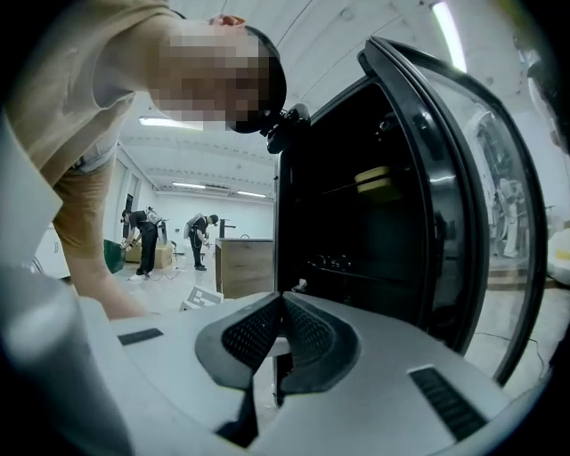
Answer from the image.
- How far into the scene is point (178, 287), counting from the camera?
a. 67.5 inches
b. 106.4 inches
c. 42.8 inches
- a
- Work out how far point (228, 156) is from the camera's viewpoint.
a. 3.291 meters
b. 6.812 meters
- a
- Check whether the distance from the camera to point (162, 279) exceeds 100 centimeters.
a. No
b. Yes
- b
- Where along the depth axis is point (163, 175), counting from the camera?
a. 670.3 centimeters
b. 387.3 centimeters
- b
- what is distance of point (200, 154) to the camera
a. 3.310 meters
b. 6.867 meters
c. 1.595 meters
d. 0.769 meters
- a
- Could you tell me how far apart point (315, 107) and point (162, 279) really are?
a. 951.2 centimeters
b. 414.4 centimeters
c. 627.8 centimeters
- b
